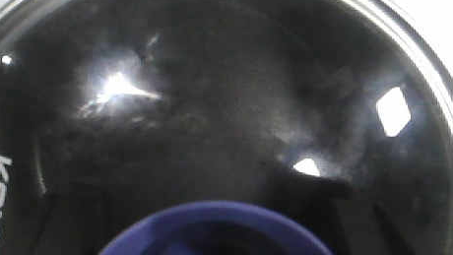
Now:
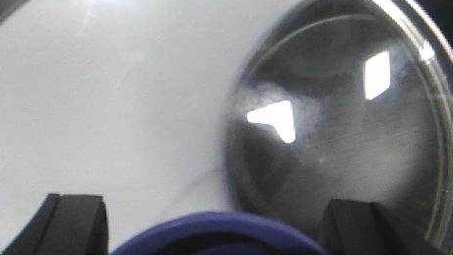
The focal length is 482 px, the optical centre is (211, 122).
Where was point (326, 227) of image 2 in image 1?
on the gripper
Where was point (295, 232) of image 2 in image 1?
on the gripper
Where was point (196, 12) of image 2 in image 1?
out of view
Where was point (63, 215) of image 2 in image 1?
on the gripper
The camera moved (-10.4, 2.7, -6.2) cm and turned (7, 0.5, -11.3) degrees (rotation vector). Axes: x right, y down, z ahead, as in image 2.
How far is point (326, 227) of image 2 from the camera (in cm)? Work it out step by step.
Same point in image 1: it moves with the camera, so can't triangulate
Estimated depth ≈ 10.9 cm
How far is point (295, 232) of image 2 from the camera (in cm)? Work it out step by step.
Same point in image 1: it moves with the camera, so can't triangulate
Estimated depth ≈ 9.3 cm
